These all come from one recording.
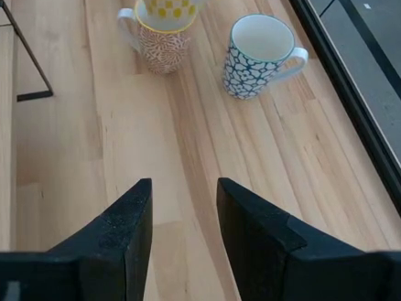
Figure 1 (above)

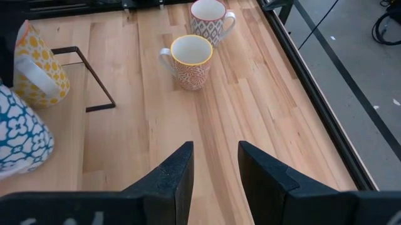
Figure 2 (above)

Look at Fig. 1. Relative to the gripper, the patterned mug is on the right.
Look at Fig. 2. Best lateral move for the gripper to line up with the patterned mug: left.
